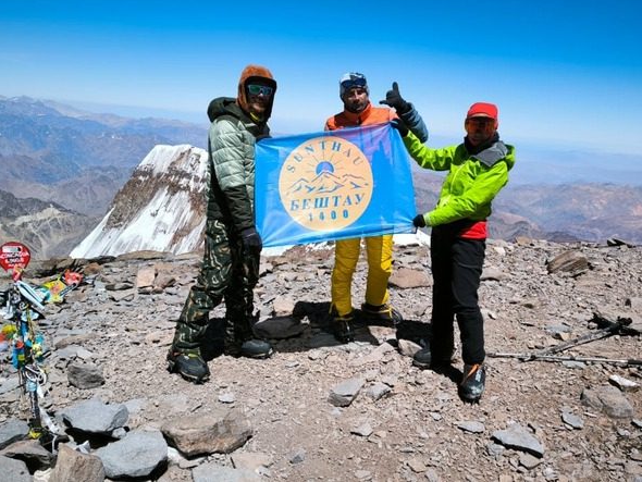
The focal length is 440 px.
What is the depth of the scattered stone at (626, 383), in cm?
557.6
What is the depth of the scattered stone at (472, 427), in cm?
489.3
